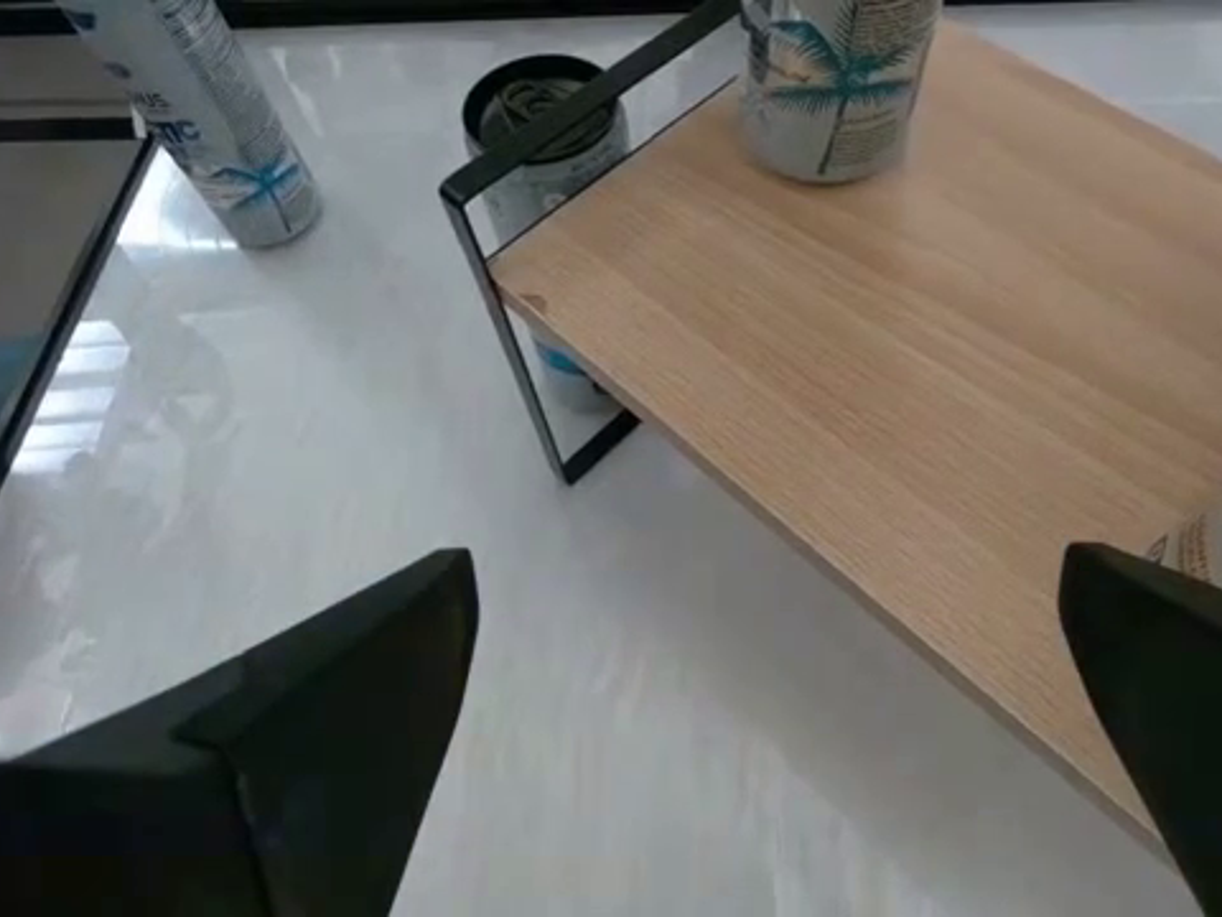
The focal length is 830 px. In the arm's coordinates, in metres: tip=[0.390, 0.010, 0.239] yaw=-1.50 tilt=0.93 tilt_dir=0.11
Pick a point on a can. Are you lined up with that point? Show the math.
Can: at (164, 42)
Going straight down, the gripper lands at: (753, 845)
Error right in the picture ≈ -0.245 m
Error up in the picture ≈ 0.301 m
Picture right, in the arm's axes = (cos(yaw), sin(yaw)) = (cos(-1.50), sin(-1.50)) = (0.071, -0.997)
Picture up, in the arm's axes = (-sin(yaw), cos(yaw)) = (0.997, 0.071)
Move = error right * picture right + error up * picture up = -0.245 * (0.071, -0.997) + 0.301 * (0.997, 0.071) = (0.283, 0.266) m
Target = tip + move = (0.390, 0.010) + (0.283, 0.266) = (0.673, 0.276) m
Length of the move = sqrt(0.283^2 + 0.266^2) = 0.388 m
Lined up (within 0.02 m)? 0.388 >= 0.02, so no
